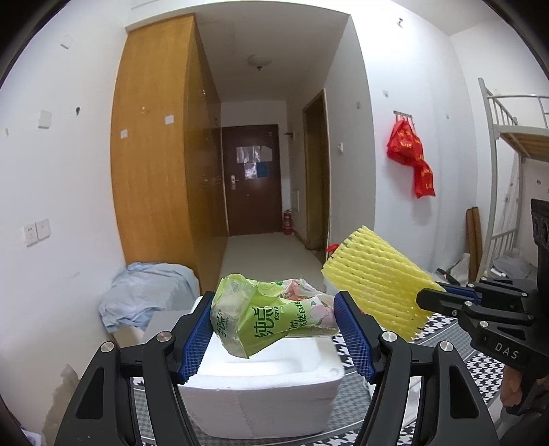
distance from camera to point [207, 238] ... 1.9m.
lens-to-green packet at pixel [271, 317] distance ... 0.1m.
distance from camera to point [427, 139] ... 1.3m.
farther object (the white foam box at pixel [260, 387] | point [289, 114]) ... Point [289, 114].
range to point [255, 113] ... 3.4m.
